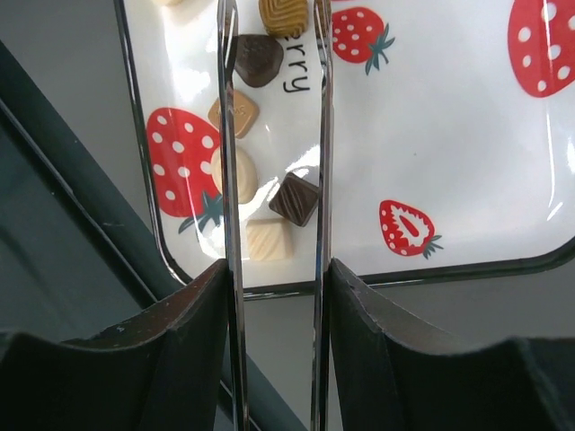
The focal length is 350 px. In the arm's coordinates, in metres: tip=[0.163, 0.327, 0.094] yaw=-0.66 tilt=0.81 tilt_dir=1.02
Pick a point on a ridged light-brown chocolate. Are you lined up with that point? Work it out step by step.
Ridged light-brown chocolate: pixel (284, 17)
Going straight down, the gripper lands at: (293, 242)
Offset right in the image ≈ -0.006 m
Offset up in the image ≈ 0.131 m
Image right, in the arm's axes = (cos(yaw), sin(yaw)) = (cos(-0.66), sin(-0.66)) = (0.790, -0.613)
Image up, in the arm's axes = (-sin(yaw), cos(yaw)) = (0.613, 0.790)
Move = offset right × image right + offset up × image up = -0.006 × (0.790, -0.613) + 0.131 × (0.613, 0.790) = (0.076, 0.107) m
Goal = tip + move = (0.163, 0.327) + (0.076, 0.107) = (0.239, 0.434) m
Distance to move = √(0.076² + 0.107²) = 0.131 m
Lined up (within 0.02 m)? 0.131 ≥ 0.02, so no
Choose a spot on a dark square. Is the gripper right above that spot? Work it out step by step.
Dark square: pixel (294, 201)
Going straight down, the gripper lands at: (293, 242)
Offset right in the image ≈ 0.000 m
Offset up in the image ≈ 0.026 m
Image right, in the arm's axes = (cos(yaw), sin(yaw)) = (cos(-0.66), sin(-0.66)) = (0.790, -0.613)
Image up, in the arm's axes = (-sin(yaw), cos(yaw)) = (0.613, 0.790)
Move = offset right × image right + offset up × image up = 0.000 × (0.790, -0.613) + 0.026 × (0.613, 0.790) = (0.016, 0.021) m
Goal = tip + move = (0.163, 0.327) + (0.016, 0.021) = (0.179, 0.348) m
Distance to move = √(0.016² + 0.021²) = 0.026 m
Lined up (within 0.02 m)? 0.026 ≥ 0.02, so no
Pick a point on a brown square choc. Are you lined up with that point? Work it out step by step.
Brown square choc: pixel (246, 111)
Going straight down, the gripper lands at: (293, 242)
Offset right in the image ≈ -0.029 m
Offset up in the image ≈ 0.081 m
Image right, in the arm's axes = (cos(yaw), sin(yaw)) = (cos(-0.66), sin(-0.66)) = (0.790, -0.613)
Image up, in the arm's axes = (-sin(yaw), cos(yaw)) = (0.613, 0.790)
Move = offset right × image right + offset up × image up = -0.029 × (0.790, -0.613) + 0.081 × (0.613, 0.790) = (0.027, 0.082) m
Goal = tip + move = (0.163, 0.327) + (0.027, 0.082) = (0.190, 0.409) m
Distance to move = √(0.027² + 0.082²) = 0.086 m
Lined up (within 0.02 m)? 0.086 ≥ 0.02, so no
